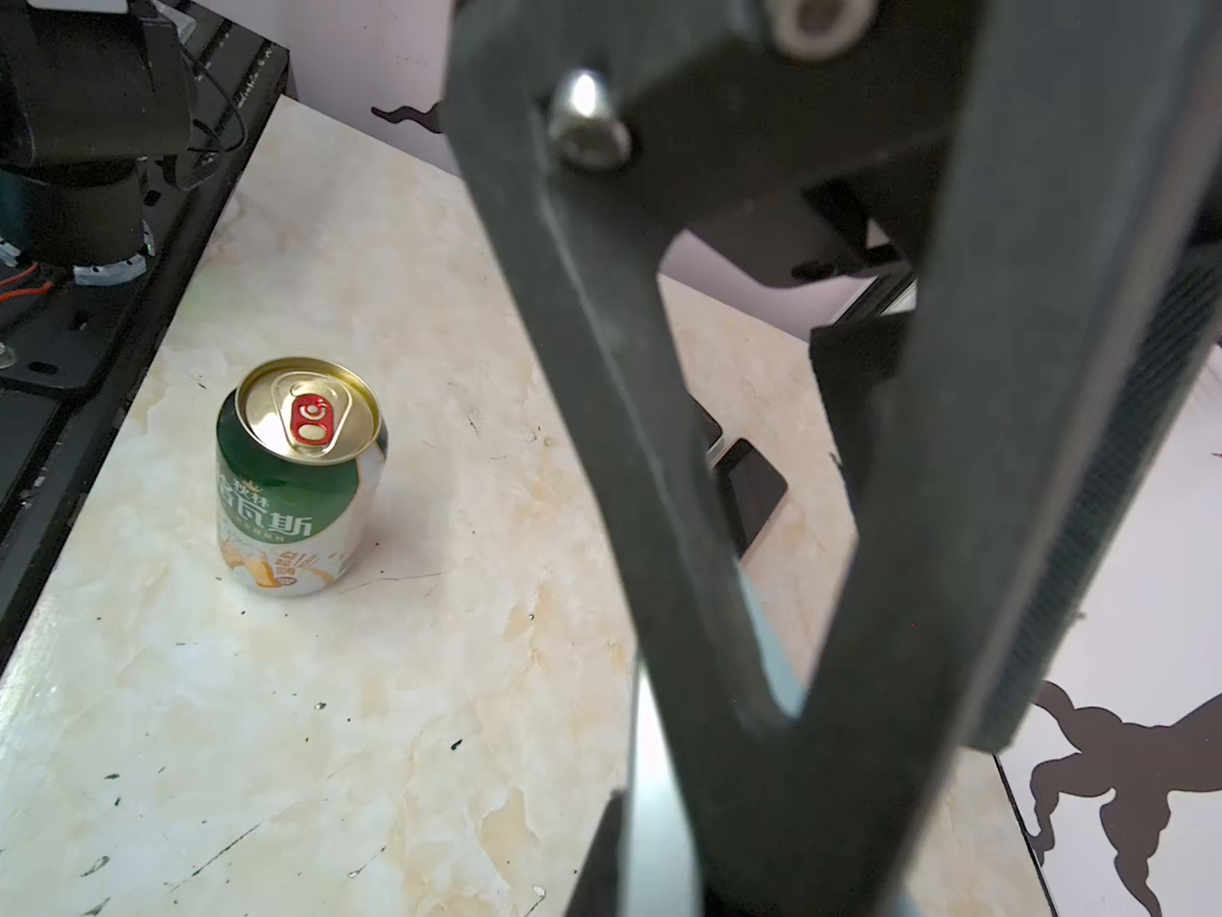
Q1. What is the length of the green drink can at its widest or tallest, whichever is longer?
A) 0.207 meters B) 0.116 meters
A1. B) 0.116 meters

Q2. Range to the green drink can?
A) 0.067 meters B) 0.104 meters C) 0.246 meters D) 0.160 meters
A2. C) 0.246 meters

